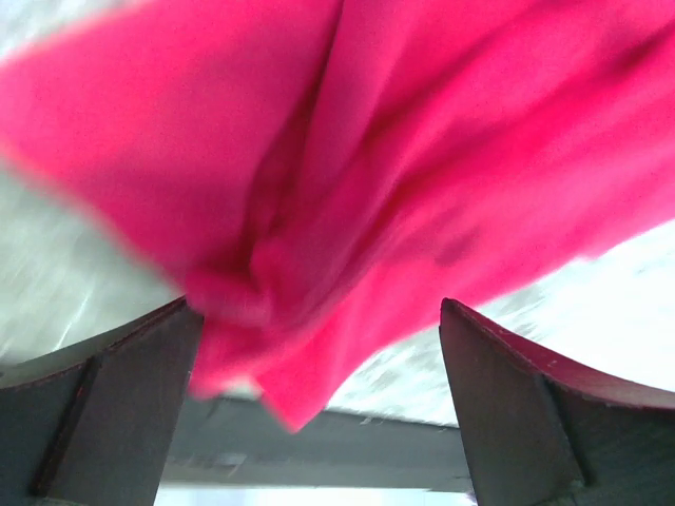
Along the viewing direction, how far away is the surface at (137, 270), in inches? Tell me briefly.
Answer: Along the camera's viewing axis, the surface at (137, 270) is 6.1 inches out.
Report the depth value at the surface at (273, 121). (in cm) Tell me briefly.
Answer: Seen from the camera, the surface at (273, 121) lies at a depth of 12.0 centimeters.
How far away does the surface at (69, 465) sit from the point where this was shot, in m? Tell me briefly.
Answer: Seen from the camera, the surface at (69, 465) lies at a depth of 0.077 meters.
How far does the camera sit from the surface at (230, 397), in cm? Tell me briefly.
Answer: The range from the camera to the surface at (230, 397) is 23.0 centimeters.
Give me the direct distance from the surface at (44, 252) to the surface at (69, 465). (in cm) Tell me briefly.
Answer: The distance of the surface at (44, 252) from the surface at (69, 465) is about 9.2 centimeters.
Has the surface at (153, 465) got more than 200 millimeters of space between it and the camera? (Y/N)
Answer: N
